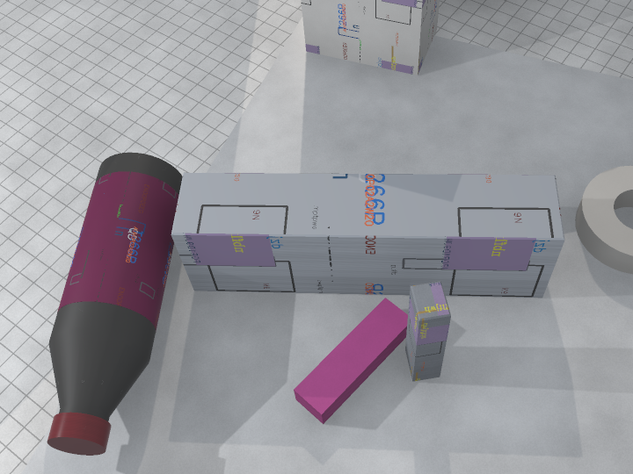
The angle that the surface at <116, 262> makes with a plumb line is 73 deg.
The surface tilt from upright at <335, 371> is 90 deg.
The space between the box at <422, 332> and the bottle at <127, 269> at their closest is 0.143 m.
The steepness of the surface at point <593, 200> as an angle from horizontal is 0 deg.
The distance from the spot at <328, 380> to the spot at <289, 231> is 0.085 m.
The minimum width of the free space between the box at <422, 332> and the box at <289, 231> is 0.033 m.
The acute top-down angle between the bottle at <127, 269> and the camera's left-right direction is 86 deg.
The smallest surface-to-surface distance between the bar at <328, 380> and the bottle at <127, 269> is 0.083 m.
